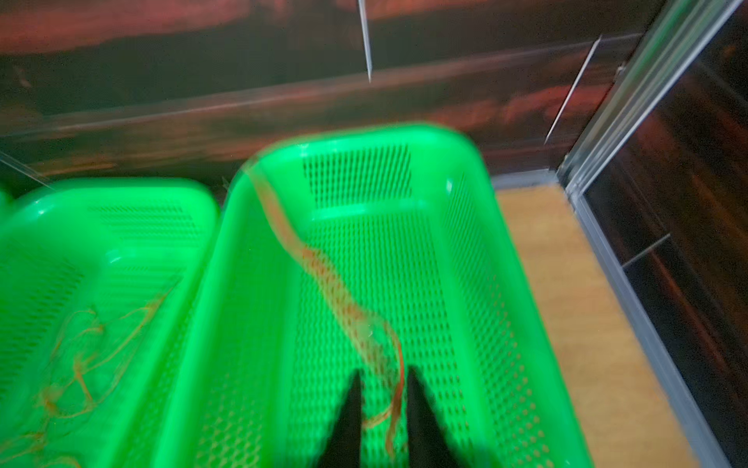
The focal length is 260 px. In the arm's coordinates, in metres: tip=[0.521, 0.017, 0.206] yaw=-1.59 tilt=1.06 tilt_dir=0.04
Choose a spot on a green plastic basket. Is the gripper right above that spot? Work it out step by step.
Green plastic basket: pixel (385, 195)
Where the gripper would land: (399, 403)
Gap right in the picture ≈ -0.006 m
Gap up in the picture ≈ 0.220 m
Picture right, in the arm's axes = (cos(yaw), sin(yaw)) = (cos(-1.59), sin(-1.59)) = (-0.019, -1.000)
Picture up, in the arm's axes = (-sin(yaw), cos(yaw)) = (1.000, -0.019)
Move = gap right · picture right + gap up · picture up = -0.006 · (-0.019, -1.000) + 0.220 · (1.000, -0.019) = (0.220, 0.002) m
Target = tip + move = (0.521, 0.017) + (0.220, 0.002) = (0.741, 0.019) m
Length of the move = √(0.220² + 0.002²) = 0.220 m
Lined up (within 0.02 m)? 0.220 ≥ 0.02, so no
